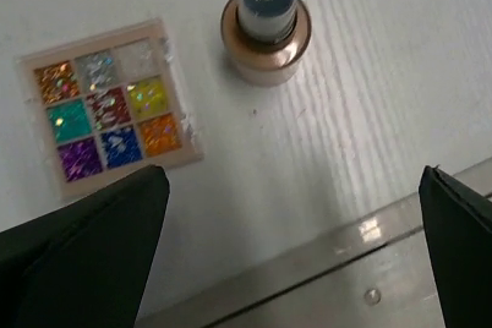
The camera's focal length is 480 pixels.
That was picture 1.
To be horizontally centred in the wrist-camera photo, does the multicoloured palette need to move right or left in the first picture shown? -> right
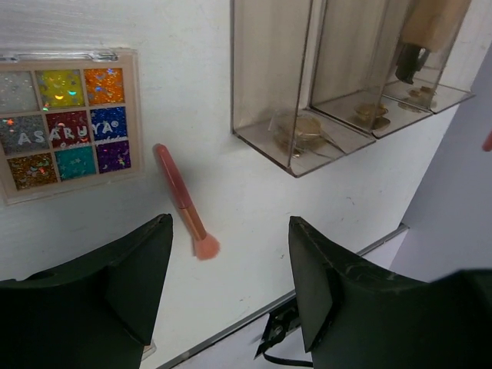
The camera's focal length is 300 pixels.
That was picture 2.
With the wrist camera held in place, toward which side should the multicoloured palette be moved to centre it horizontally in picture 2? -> right
